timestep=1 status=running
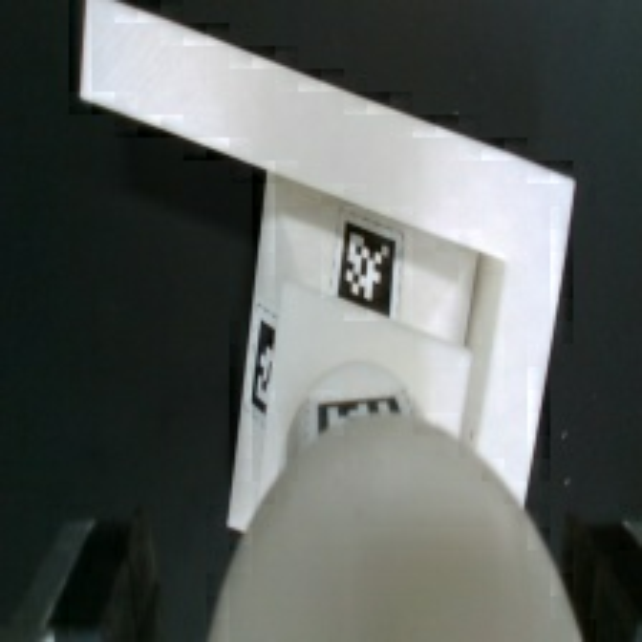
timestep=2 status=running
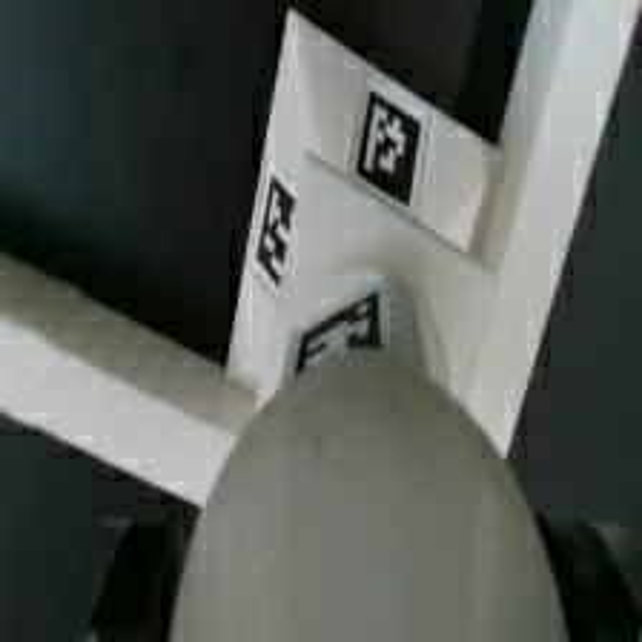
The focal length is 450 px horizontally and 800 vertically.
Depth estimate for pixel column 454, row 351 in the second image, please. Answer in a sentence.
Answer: Pixel column 454, row 351 in the second image is at a depth of 12.9 centimetres.
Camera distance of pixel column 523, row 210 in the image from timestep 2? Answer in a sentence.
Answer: The estimated depth of pixel column 523, row 210 in the image from timestep 2 from the camera is 15.6 centimetres.
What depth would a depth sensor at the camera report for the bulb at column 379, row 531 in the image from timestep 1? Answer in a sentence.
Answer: The distance between the lens and the bulb at column 379, row 531 in the image from timestep 1 is 6.9 centimetres.
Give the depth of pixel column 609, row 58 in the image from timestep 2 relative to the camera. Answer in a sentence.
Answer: The z-distance from the camera to pixel column 609, row 58 in the image from timestep 2 is 14.4 centimetres.
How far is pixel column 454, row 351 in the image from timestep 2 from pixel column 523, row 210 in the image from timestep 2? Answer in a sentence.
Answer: The distance of pixel column 454, row 351 in the image from timestep 2 from pixel column 523, row 210 in the image from timestep 2 is about 4.9 centimetres.
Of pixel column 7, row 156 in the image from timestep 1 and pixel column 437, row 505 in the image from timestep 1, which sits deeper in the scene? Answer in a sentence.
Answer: Looking at pixel column 7, row 156 in the image from timestep 1 and pixel column 437, row 505 in the image from timestep 1, the one further back is pixel column 7, row 156 in the image from timestep 1.
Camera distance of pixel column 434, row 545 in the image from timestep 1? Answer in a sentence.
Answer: The scene depth at pixel column 434, row 545 in the image from timestep 1 is 6.8 centimetres.
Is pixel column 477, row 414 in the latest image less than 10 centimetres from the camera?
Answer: nope
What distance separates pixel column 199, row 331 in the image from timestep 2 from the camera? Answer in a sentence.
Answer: The image puts pixel column 199, row 331 in the image from timestep 2 at a depth of 19.4 centimetres.
